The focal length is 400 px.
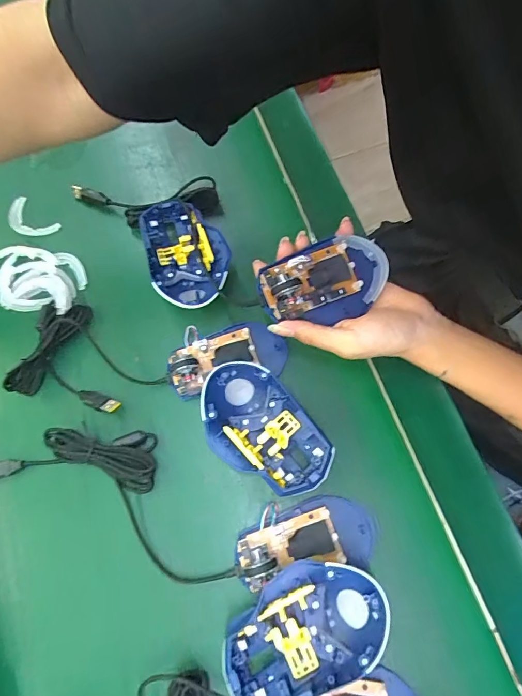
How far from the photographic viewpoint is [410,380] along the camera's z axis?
36.2cm

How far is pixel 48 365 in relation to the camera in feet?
1.26

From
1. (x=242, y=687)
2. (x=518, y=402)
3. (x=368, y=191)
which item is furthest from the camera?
(x=368, y=191)

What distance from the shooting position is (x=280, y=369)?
380 millimetres

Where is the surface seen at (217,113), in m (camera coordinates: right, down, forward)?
(-0.031, -0.168, 0.289)

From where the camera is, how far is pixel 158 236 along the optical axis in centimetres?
40.1

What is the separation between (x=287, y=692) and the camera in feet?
0.90

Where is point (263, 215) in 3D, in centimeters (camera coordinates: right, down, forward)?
(0.3, -14.5, 44.3)

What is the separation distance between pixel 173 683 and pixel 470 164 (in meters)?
0.42

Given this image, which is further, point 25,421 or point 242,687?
point 25,421

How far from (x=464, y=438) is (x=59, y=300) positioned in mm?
396

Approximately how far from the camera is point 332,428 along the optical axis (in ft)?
1.23

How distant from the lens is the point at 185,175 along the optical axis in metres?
0.45

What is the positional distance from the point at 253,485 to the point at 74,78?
31.9cm

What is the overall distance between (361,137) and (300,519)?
4.141 ft

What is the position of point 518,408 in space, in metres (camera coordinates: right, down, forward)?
(0.214, 0.050, 0.336)

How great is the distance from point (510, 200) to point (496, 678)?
0.35 metres

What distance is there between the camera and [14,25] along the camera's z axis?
229mm

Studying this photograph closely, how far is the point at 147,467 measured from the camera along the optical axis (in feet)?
1.13

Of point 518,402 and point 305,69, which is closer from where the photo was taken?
point 305,69

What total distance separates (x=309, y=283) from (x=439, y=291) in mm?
169

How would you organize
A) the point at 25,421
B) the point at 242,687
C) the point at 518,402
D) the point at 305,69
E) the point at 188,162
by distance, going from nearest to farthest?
the point at 305,69 → the point at 242,687 → the point at 518,402 → the point at 25,421 → the point at 188,162

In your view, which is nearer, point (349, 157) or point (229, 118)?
point (229, 118)
